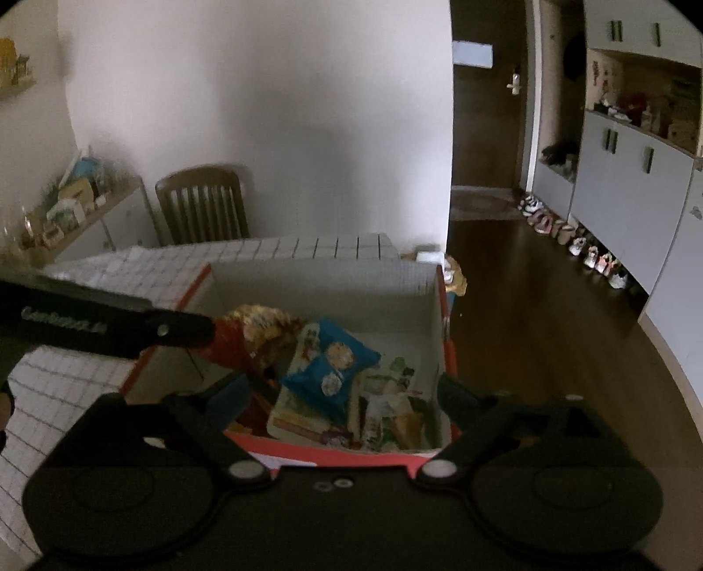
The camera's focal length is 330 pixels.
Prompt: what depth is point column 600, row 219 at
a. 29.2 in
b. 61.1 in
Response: b. 61.1 in

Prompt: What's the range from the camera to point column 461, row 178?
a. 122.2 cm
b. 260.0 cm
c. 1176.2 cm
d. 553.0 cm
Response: b. 260.0 cm

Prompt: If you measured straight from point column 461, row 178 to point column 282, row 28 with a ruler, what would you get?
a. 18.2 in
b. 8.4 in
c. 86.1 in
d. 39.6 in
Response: c. 86.1 in

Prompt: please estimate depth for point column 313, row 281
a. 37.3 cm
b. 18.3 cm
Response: a. 37.3 cm

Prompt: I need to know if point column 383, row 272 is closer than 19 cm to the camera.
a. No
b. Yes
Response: a. No

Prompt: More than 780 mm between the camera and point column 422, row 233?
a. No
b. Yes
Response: b. Yes

